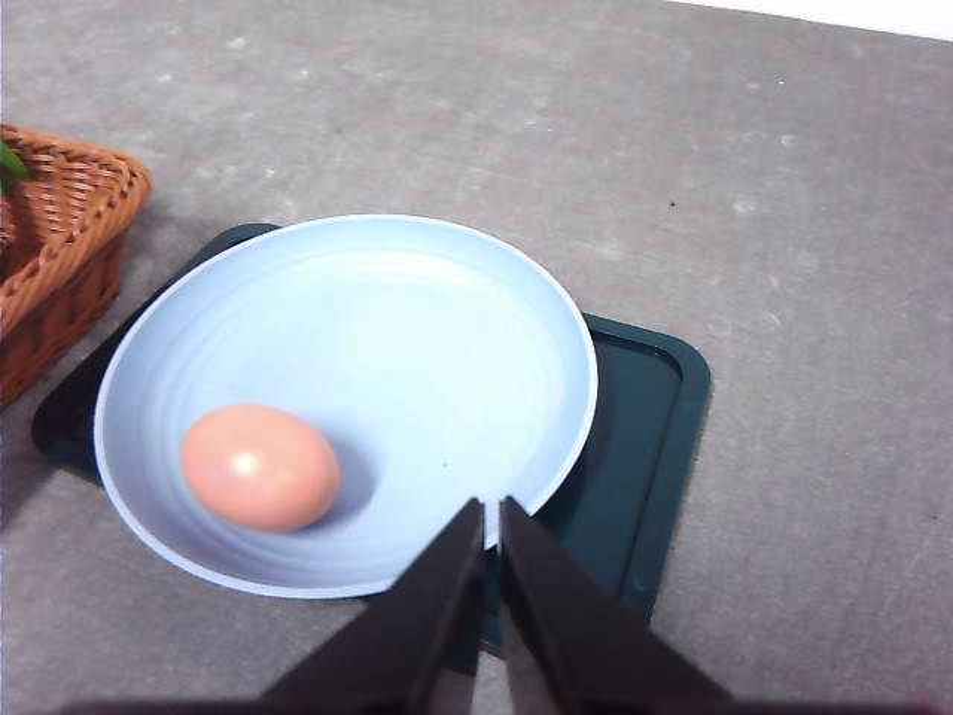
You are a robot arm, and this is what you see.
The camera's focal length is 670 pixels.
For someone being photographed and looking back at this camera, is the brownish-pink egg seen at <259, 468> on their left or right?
Right.
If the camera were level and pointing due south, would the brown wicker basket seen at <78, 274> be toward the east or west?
East.
